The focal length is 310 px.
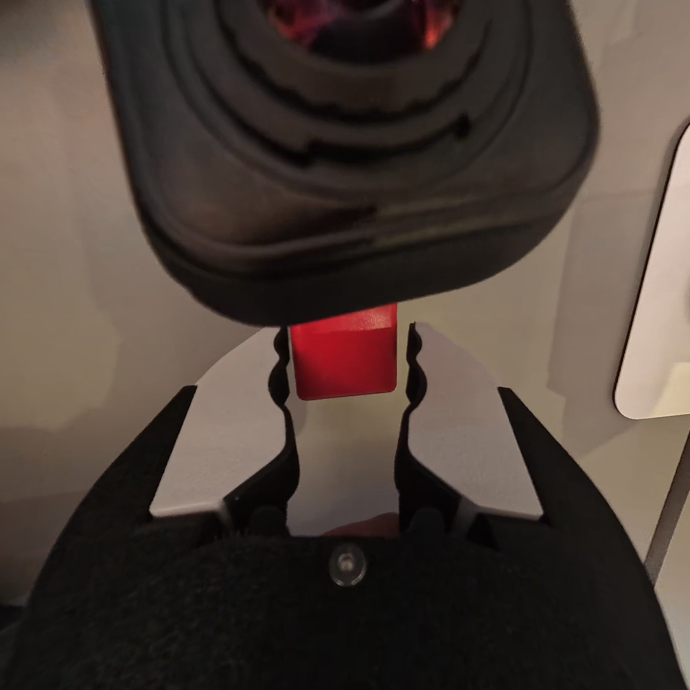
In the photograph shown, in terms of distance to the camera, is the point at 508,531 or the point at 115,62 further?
the point at 508,531

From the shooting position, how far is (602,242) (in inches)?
8.40

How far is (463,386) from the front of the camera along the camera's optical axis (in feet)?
0.30

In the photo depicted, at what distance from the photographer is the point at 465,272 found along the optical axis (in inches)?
1.58

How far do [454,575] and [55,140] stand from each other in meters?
0.24

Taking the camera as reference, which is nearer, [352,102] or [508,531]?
[352,102]

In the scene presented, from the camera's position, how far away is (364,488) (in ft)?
0.80

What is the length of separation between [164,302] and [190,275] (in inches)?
6.84

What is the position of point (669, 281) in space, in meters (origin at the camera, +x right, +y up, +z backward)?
(0.238, 0.046, -0.224)

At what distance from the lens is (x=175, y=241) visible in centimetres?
3.4

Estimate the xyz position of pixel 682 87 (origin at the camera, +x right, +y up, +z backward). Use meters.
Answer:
(0.210, 0.159, -0.192)

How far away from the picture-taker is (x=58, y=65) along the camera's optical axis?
0.495 feet

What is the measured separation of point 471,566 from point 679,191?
29.4 centimetres

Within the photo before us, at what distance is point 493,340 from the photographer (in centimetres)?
22.3

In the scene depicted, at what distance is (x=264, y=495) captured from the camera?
0.222ft

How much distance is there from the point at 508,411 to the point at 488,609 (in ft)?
0.16

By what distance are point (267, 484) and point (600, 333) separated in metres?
0.27

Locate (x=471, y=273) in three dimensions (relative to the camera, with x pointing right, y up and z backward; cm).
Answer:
(1.7, 0.9, -4.1)

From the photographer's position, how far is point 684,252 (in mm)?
220

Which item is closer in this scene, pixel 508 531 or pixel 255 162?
pixel 255 162
